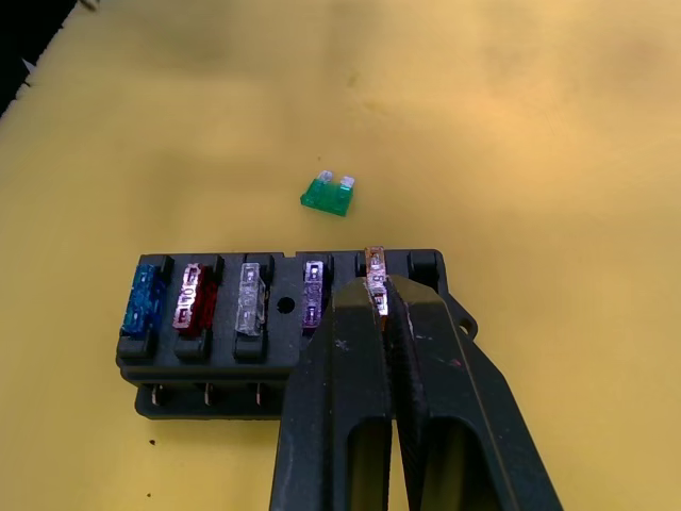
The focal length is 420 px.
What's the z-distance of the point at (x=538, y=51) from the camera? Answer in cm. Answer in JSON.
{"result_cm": 20.9}

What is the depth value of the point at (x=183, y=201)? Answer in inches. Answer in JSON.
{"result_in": 6.5}

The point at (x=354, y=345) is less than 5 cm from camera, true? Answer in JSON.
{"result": false}

